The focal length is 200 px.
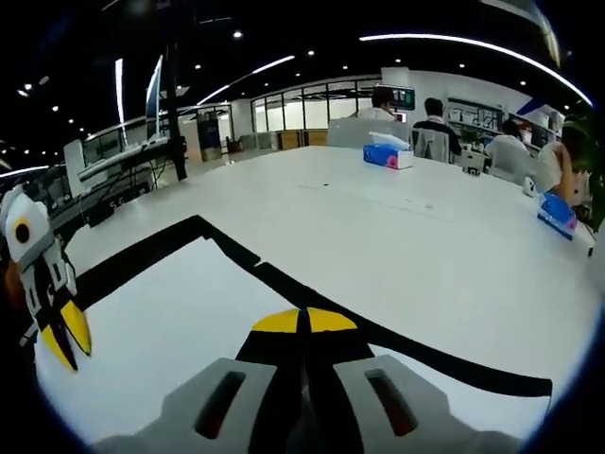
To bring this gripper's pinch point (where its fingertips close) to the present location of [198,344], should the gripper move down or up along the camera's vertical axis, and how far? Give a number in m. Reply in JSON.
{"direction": "down", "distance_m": 0.024}

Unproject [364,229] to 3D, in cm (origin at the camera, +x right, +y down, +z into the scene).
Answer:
(7.1, 0.6, 22.6)

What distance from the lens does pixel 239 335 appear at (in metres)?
0.110

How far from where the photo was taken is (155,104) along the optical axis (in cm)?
33.0

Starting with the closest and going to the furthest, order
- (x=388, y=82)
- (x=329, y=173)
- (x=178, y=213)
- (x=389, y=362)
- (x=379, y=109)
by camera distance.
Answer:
(x=389, y=362) → (x=178, y=213) → (x=329, y=173) → (x=379, y=109) → (x=388, y=82)

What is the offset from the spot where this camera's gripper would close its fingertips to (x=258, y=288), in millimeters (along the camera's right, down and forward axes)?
(-47, -4, 23)

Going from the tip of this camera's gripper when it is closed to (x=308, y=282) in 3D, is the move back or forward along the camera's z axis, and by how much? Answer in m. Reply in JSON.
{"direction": "forward", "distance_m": 0.029}

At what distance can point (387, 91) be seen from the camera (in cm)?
225.3

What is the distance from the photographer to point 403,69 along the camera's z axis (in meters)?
3.230

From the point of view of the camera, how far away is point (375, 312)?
12.3 cm

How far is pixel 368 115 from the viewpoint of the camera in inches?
73.99

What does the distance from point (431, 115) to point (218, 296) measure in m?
2.288

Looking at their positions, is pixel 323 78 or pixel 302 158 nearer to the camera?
pixel 302 158

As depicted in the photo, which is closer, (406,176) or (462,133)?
(406,176)

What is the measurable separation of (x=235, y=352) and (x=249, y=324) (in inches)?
0.91

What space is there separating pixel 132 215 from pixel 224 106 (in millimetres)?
6335

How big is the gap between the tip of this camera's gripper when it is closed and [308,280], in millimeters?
33

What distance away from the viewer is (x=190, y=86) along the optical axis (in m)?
3.821

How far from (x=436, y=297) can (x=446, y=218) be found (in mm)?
169

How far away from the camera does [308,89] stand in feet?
16.292

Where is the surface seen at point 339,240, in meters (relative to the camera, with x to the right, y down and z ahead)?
(0.038, 0.017, 0.209)

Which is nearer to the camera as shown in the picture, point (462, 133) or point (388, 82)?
point (462, 133)

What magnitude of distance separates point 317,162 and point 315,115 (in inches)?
219.70

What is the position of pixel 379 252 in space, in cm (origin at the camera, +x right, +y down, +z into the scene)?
(7.5, 2.7, 18.6)

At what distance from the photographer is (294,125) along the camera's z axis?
18.071ft

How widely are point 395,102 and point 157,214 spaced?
3.091m

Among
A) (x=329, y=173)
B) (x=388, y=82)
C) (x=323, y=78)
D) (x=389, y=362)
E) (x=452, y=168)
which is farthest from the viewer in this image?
(x=323, y=78)
